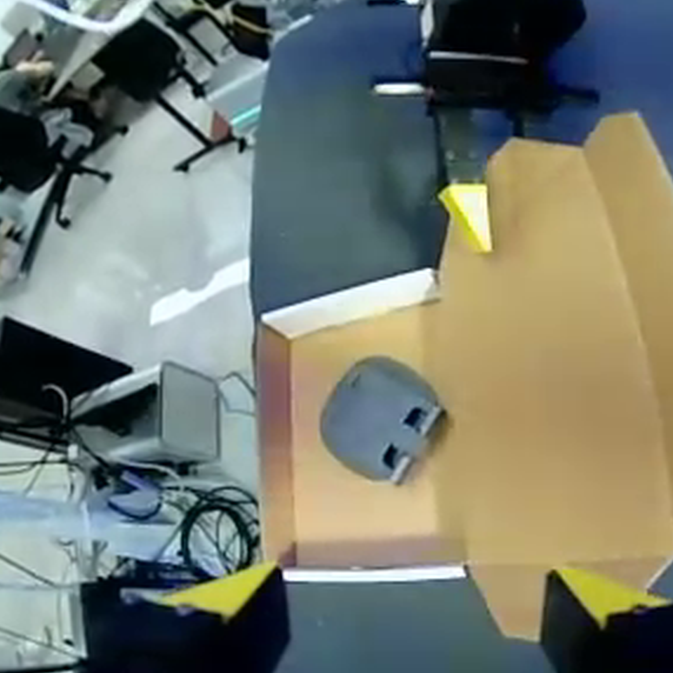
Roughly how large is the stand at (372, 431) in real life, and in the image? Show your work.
Physical span ≈ 8.3 cm
Edges: (348, 468), (413, 370)
Span in the image = √((413 - 348)² + (468 - 370)²) = 118 px
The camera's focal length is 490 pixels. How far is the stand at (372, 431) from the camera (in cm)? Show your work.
Distance from the camera = focal length · physical span / span in the image = 490 · 8.3 / 118 = 34.5 cm
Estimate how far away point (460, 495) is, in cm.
32.5
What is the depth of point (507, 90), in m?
0.237
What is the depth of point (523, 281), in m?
0.264
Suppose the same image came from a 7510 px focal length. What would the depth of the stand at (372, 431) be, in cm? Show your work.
Distance from the camera = focal length · physical span / span in the image = 7510 · 8.3 / 118 = 528.2 cm
